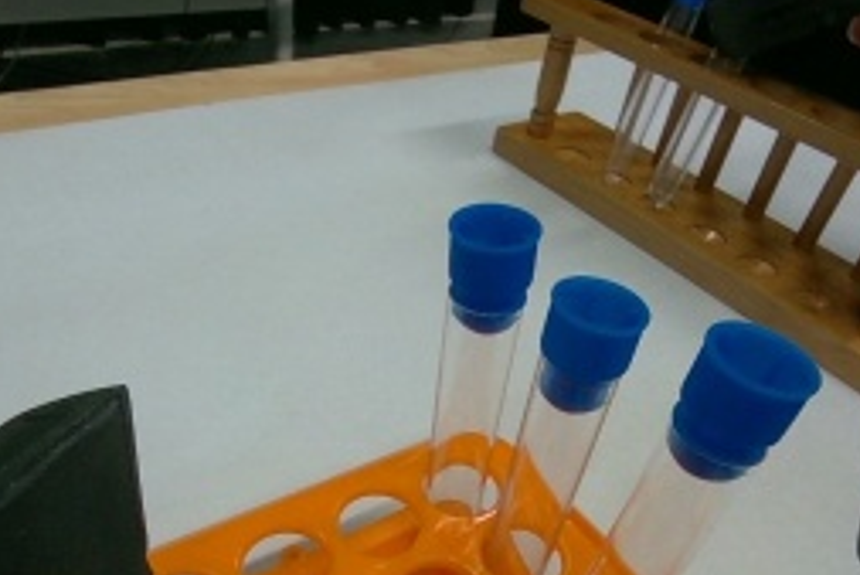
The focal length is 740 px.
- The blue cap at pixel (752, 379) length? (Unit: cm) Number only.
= 2.3
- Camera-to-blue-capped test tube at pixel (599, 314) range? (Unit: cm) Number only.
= 11.9
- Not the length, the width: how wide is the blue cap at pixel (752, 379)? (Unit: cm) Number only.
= 1.4
